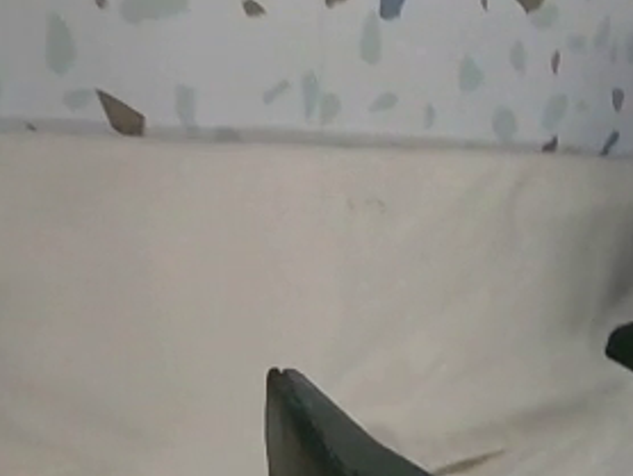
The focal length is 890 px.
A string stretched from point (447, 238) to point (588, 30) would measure 4.2 inches.
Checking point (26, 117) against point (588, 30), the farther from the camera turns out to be point (588, 30).
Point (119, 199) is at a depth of 9.3 inches.
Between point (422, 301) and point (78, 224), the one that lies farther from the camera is point (422, 301).
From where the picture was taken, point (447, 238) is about 13.5 inches away.
